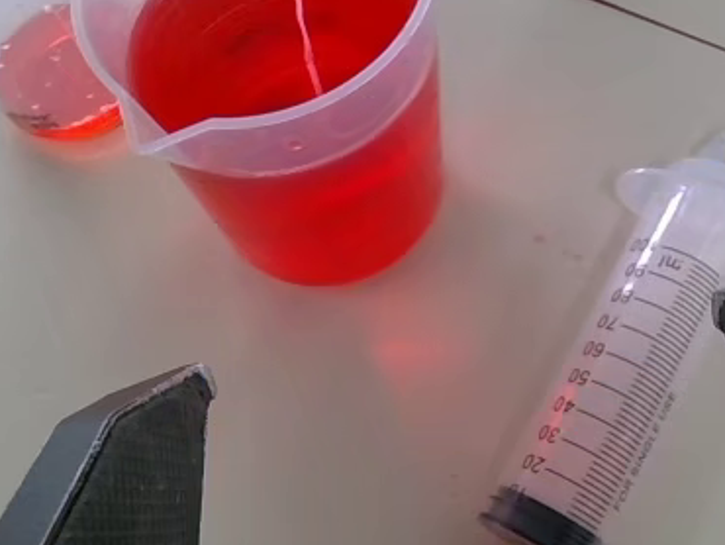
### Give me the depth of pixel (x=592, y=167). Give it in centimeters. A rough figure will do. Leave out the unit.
26

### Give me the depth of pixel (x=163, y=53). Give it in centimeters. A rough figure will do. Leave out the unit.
21

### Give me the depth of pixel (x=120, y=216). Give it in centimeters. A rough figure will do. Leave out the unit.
28

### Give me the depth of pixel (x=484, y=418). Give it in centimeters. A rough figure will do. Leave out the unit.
23

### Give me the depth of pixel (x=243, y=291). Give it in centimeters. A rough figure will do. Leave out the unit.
26

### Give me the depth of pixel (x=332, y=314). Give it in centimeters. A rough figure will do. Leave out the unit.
25

